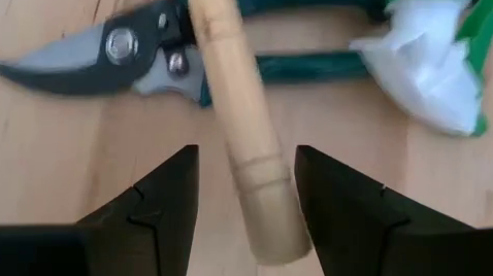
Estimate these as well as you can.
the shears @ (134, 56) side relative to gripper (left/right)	Left
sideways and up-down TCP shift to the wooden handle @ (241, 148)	Left 0.4 centimeters, then up 1.1 centimeters
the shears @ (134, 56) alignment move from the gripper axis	Left 4.3 centimeters, then up 2.9 centimeters
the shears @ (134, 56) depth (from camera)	12.8 centimeters
